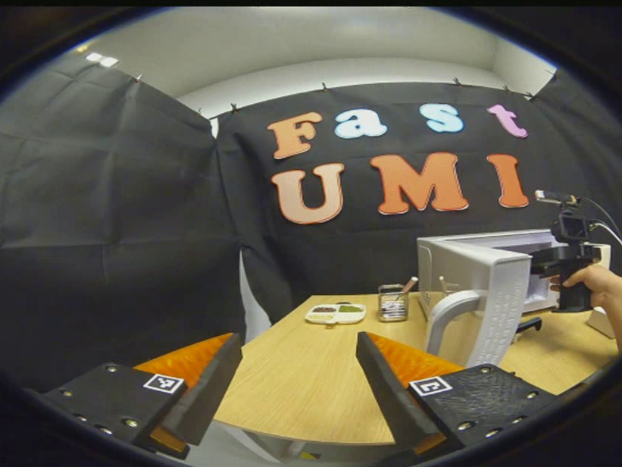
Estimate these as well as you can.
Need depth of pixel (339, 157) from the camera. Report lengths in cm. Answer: 103.6 cm
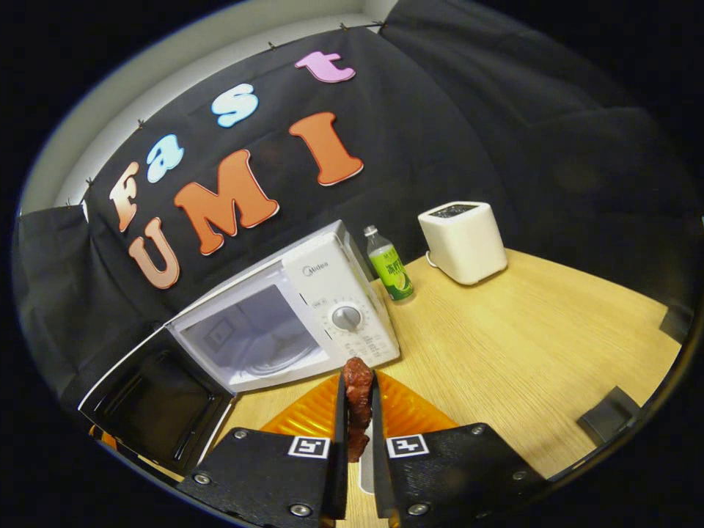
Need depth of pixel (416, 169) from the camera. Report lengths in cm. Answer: 65.5 cm
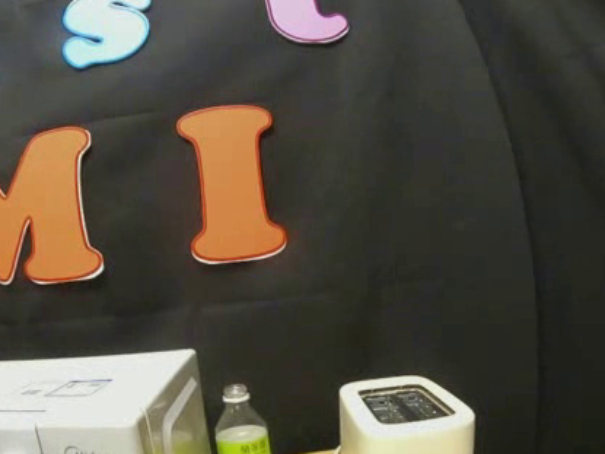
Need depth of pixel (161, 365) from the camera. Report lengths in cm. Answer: 43.8 cm
